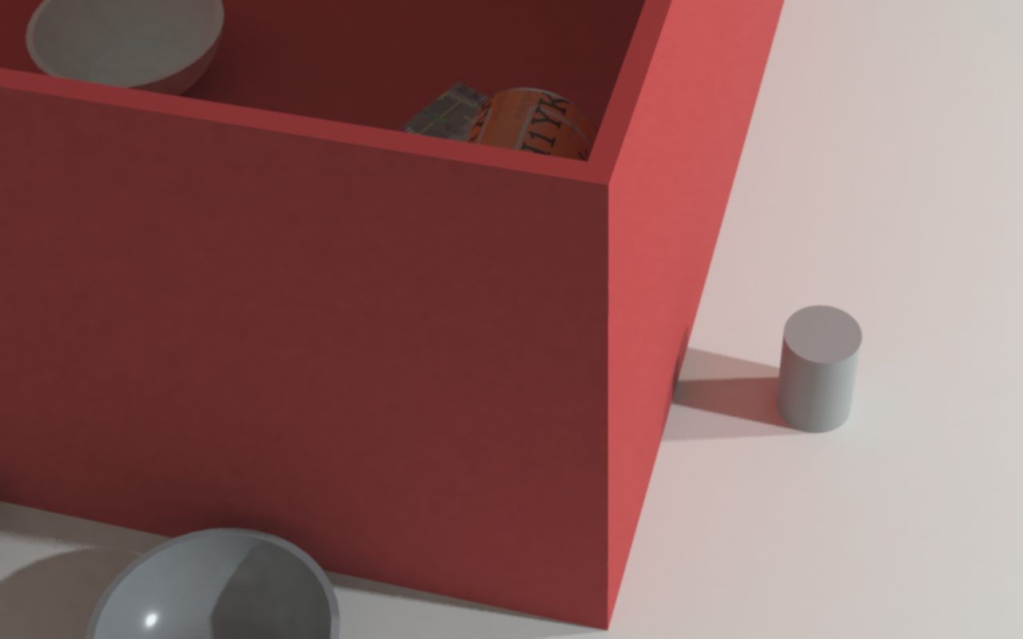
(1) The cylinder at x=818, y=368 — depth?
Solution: 0.685 metres
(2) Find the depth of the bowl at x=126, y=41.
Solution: 0.878 metres
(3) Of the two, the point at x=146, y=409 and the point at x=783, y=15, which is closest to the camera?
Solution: the point at x=146, y=409
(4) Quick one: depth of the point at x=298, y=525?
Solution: 0.661 metres
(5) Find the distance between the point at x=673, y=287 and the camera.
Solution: 0.667 metres
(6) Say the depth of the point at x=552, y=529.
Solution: 0.619 metres
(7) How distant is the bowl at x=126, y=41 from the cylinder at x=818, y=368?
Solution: 0.386 metres
